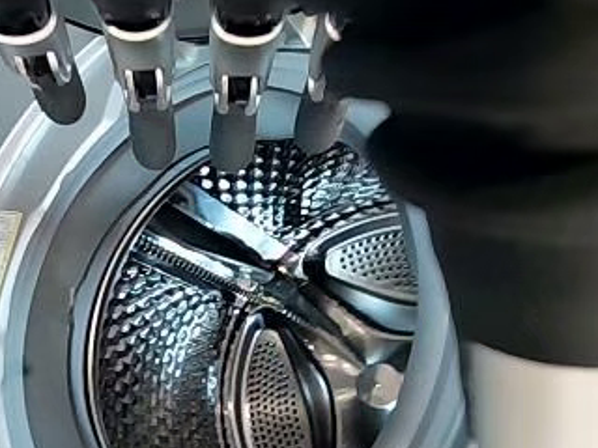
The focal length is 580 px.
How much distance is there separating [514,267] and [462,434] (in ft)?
0.632

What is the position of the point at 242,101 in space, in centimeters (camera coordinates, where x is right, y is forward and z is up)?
(-1.7, 16.7, 3.4)

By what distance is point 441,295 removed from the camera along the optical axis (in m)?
0.257

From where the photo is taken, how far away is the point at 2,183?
409 millimetres

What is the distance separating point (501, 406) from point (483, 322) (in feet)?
0.040

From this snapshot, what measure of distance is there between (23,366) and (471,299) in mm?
371

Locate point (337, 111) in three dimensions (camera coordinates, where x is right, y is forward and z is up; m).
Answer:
(0.009, 0.161, 0.029)

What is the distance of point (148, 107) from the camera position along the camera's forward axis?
17.1 cm

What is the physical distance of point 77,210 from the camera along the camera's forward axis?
40.1 centimetres

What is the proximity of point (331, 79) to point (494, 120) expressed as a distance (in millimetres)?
20

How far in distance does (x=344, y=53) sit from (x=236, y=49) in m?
0.085

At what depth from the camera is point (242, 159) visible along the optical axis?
194 millimetres

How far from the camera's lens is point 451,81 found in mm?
55

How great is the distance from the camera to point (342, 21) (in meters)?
0.065

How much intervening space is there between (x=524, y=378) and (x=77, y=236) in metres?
0.385

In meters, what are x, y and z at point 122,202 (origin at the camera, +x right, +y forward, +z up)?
(-0.130, 0.417, 0.016)

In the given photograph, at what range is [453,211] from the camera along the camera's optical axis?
59 mm

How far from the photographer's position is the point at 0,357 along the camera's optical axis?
36.7 centimetres
